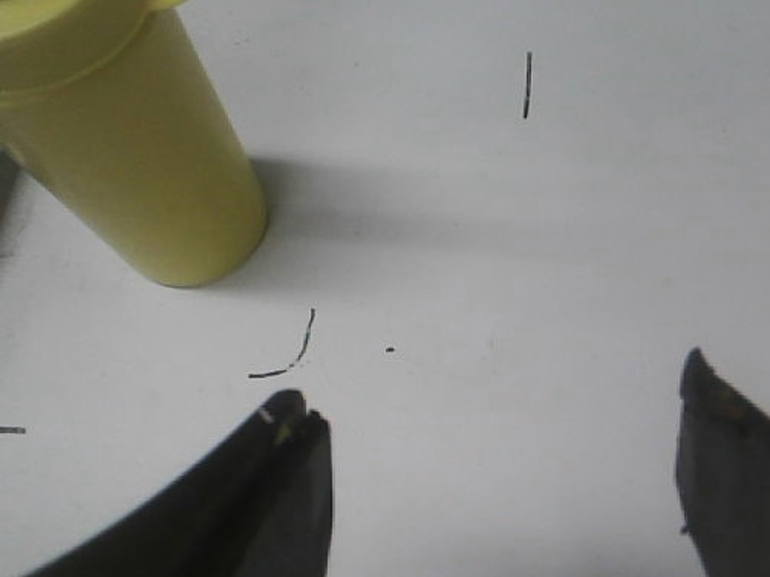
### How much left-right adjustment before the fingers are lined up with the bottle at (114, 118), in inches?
4.1 in to the left

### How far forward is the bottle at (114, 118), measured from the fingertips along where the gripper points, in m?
approx. 0.107 m

